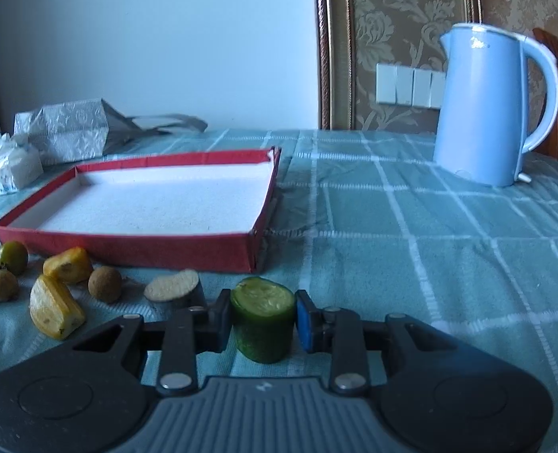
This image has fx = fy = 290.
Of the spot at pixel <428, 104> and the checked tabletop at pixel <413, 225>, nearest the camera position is the checked tabletop at pixel <413, 225>.
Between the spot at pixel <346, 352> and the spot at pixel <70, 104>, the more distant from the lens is the spot at pixel <70, 104>.
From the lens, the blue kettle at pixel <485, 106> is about 311 mm away.
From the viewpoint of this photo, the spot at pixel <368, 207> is 295 mm away.
